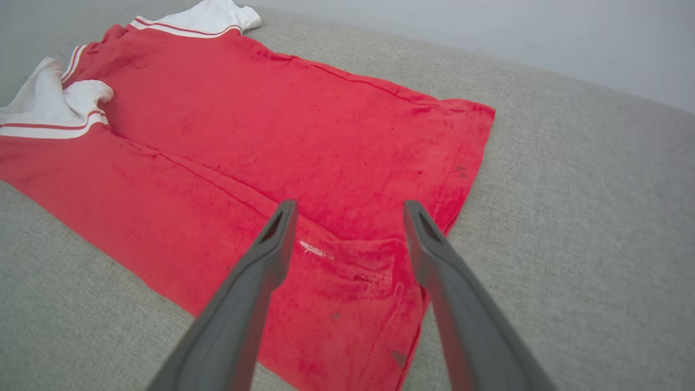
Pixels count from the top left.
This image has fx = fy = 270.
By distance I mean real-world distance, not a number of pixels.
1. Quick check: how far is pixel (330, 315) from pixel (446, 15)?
48 cm
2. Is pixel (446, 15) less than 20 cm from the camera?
nope
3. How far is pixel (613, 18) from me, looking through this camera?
33 cm
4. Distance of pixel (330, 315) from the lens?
16 cm
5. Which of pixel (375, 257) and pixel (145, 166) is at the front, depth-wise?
pixel (375, 257)
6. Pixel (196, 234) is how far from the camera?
18 cm
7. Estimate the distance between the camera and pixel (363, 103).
24 cm
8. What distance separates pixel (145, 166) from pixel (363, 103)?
19 cm
